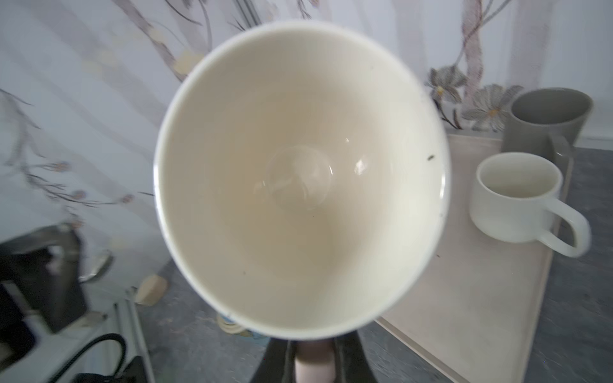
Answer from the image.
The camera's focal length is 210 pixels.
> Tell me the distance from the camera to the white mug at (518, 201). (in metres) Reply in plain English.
In camera coordinates, the white mug at (518, 201) has a depth of 0.258 metres.
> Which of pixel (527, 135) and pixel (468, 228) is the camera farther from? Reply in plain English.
Between pixel (527, 135) and pixel (468, 228), the object deeper in the scene is pixel (468, 228).
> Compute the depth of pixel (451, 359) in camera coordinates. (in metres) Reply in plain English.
Pixel (451, 359) sits 0.260 metres from the camera.
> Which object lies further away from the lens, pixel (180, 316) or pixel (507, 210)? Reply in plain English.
Between pixel (180, 316) and pixel (507, 210), the one lying at greater depth is pixel (180, 316).
